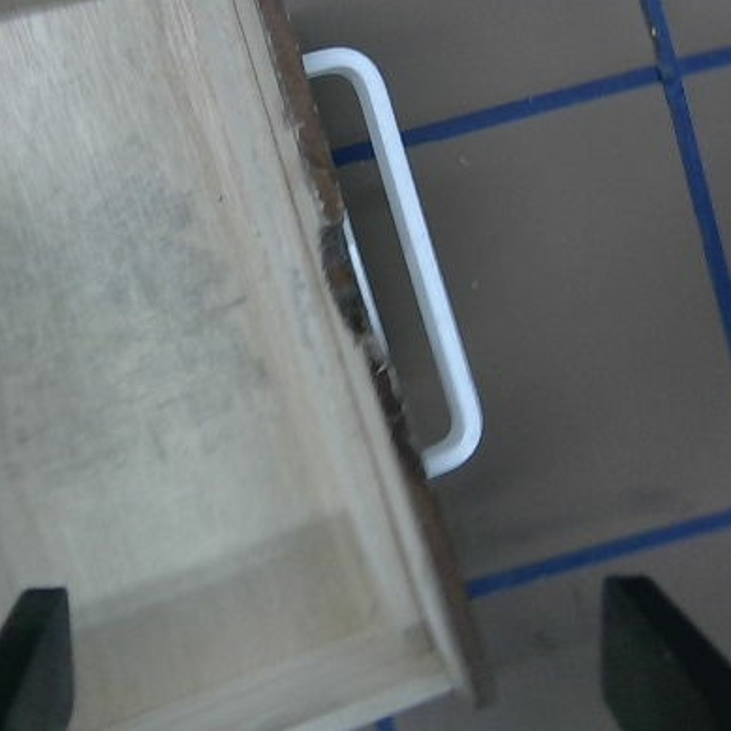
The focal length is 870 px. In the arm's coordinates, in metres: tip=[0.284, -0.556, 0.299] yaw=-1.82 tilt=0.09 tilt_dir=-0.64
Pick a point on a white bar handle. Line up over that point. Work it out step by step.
White bar handle: pixel (446, 453)
Where the gripper would land: (283, 418)
Error right in the image ≈ 0.060 m
Error up in the image ≈ -0.012 m
Image right, in the arm's axes = (cos(yaw), sin(yaw)) = (cos(-1.82), sin(-1.82)) = (-0.247, -0.969)
Image up, in the arm's axes = (-sin(yaw), cos(yaw)) = (0.969, -0.247)
Move = error right · image right + error up · image up = 0.060 · (-0.247, -0.969) + (-0.012) · (0.969, -0.247) = (-0.026, -0.055) m
Goal = tip + move = (0.284, -0.556) + (-0.026, -0.055) = (0.258, -0.611) m
Length of the move = √((-0.026)² + (-0.055)²) = 0.061 m
Lined up before moving (within 0.02 m)? 0.061 ≥ 0.02, so no
